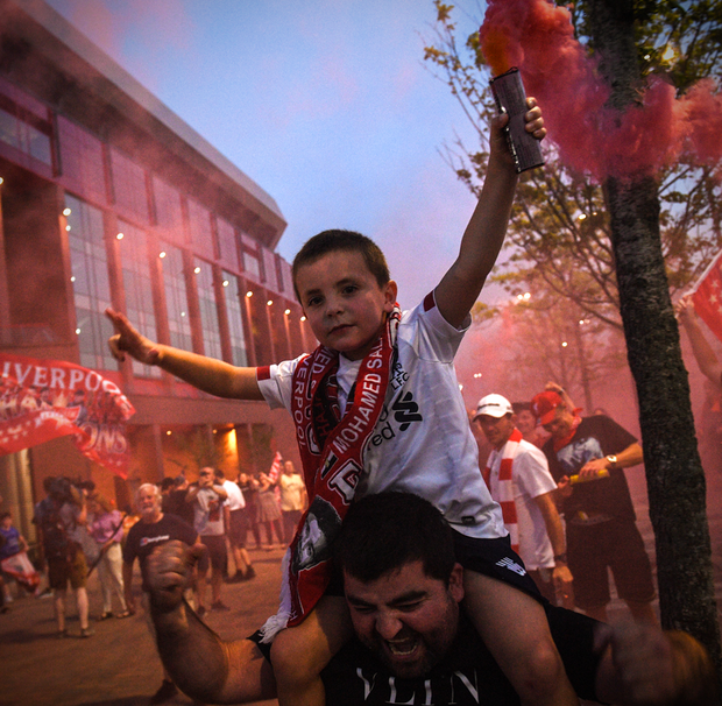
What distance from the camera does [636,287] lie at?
2799mm

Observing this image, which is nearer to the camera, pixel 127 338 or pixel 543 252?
pixel 127 338

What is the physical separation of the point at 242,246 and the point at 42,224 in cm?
943

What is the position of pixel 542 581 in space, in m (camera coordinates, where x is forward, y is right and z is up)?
(4.50, 1.33, -1.68)

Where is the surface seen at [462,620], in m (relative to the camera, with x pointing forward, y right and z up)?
(1.72, 0.29, -0.75)

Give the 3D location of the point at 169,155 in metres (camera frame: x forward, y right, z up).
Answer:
(20.80, -6.51, 6.71)

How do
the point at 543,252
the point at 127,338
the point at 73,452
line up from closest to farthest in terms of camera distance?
the point at 127,338 < the point at 543,252 < the point at 73,452

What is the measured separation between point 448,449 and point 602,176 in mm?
1787

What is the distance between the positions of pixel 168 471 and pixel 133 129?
11.4 m

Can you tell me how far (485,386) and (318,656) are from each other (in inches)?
2177

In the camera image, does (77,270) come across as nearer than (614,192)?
No

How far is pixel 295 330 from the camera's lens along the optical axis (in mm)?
30594

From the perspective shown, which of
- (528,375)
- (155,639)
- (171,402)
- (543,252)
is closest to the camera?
(155,639)

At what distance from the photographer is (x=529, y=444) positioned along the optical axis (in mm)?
4727

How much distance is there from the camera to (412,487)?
5.84 ft

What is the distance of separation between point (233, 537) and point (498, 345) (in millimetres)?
26260

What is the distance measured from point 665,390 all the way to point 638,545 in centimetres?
215

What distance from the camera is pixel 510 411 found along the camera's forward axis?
15.7 ft

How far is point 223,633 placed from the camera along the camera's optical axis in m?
6.90

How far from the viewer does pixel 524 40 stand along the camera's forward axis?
2176 millimetres

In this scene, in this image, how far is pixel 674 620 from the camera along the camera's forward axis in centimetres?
265

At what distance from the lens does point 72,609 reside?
9711 millimetres

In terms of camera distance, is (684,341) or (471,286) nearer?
(471,286)
